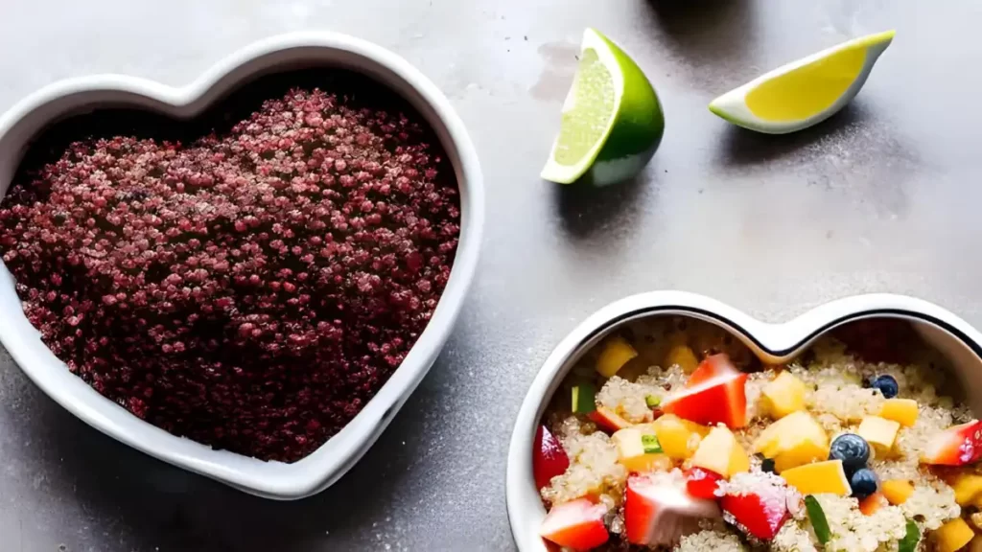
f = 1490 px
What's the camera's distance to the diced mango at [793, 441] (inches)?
16 inches

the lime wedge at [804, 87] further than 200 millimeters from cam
Yep

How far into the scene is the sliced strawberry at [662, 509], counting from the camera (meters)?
0.41 meters

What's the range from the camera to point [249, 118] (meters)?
0.42 meters

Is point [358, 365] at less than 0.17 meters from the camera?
Nope

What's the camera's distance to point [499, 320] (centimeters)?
46 centimeters

